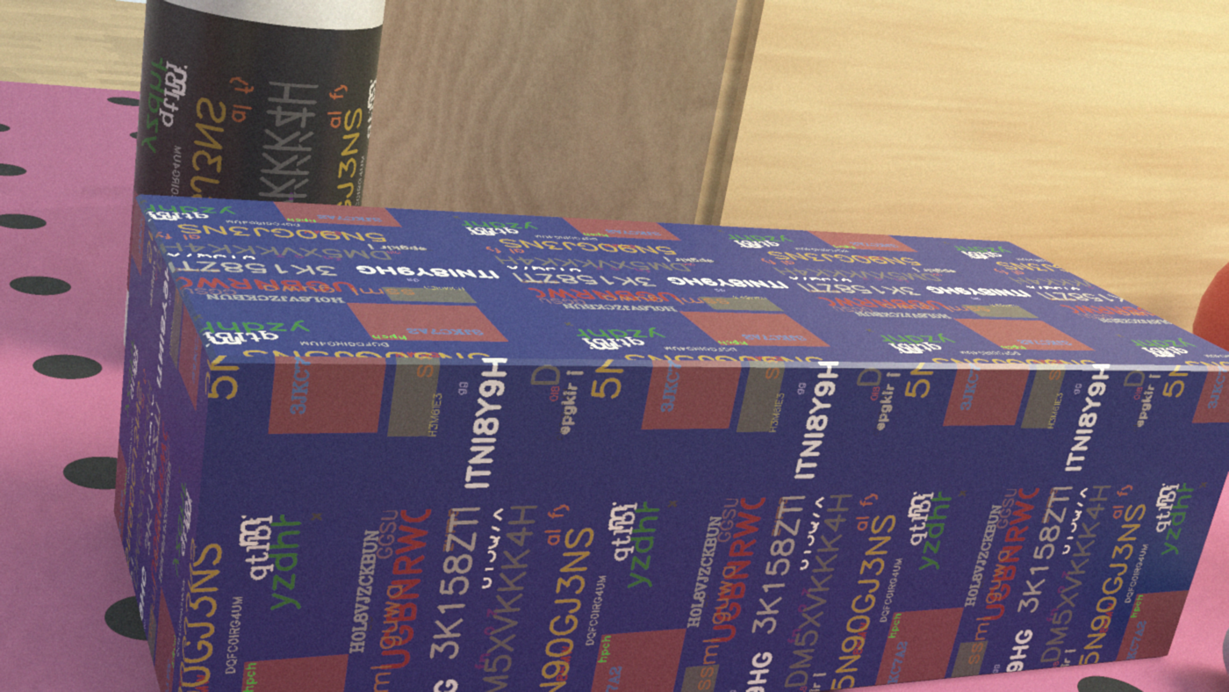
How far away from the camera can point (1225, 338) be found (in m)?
0.450

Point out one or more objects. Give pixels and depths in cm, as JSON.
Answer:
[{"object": "box", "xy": [643, 455], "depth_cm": 25.0}]

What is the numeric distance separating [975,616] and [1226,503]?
15.7cm

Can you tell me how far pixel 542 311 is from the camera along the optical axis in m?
0.259

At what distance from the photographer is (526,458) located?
24.1cm

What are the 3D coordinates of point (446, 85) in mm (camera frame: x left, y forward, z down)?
(54, 487, -84)

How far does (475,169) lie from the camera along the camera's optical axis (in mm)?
474

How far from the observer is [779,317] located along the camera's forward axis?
279 mm

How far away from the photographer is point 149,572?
0.263 m

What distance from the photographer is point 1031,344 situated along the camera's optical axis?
0.290 m

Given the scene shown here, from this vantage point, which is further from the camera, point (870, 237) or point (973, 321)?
point (870, 237)

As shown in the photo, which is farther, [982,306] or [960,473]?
[982,306]

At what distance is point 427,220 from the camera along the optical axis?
300 mm

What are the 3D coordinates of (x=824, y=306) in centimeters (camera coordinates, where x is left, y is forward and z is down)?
(-4.0, 29.1, -0.7)

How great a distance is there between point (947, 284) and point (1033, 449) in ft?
0.164

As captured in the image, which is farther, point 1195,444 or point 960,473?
point 1195,444

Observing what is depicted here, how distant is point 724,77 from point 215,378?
0.190m

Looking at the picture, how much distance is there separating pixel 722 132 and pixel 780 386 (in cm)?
13.4
